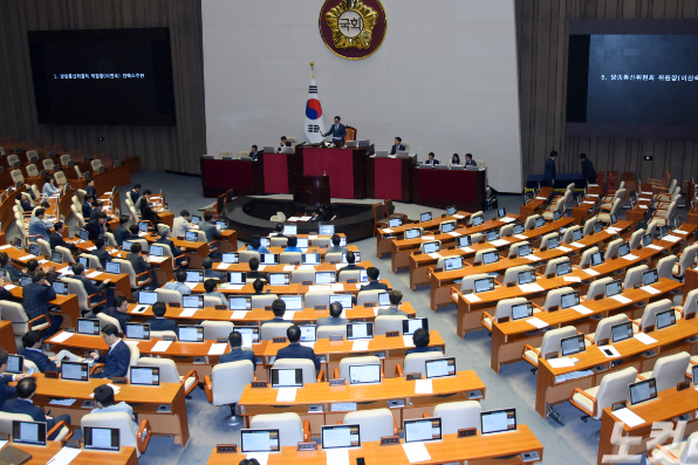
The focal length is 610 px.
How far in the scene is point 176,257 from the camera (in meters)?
11.9

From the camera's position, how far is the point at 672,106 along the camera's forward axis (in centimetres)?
1578

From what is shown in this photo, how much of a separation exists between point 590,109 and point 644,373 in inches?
433

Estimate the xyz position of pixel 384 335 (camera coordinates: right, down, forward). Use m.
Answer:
(0.45, 1.29, 7.68)

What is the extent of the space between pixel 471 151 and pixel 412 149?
5.68ft

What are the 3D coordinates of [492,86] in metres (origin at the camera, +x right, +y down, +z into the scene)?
(3.98, -4.06, 16.82)

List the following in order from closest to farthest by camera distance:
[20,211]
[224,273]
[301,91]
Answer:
[224,273] < [20,211] < [301,91]

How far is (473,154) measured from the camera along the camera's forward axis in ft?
57.9

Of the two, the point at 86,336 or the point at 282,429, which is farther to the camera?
the point at 86,336

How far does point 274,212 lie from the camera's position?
50.7 ft

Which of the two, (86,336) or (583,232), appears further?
(583,232)

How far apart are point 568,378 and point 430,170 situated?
960 cm

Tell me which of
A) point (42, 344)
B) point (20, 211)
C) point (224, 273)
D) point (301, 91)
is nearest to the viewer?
point (42, 344)

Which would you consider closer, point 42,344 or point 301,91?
point 42,344

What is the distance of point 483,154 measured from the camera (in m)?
17.5

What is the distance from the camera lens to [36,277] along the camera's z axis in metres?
8.78

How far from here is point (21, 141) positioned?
2314 centimetres

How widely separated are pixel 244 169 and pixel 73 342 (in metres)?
10.3

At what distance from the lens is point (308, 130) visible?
18.2 metres

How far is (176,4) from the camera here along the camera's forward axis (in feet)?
65.3

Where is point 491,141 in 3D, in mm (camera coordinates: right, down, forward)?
(4067, -2610, 17356)

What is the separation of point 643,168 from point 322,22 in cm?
1012

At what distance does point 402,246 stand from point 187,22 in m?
12.4
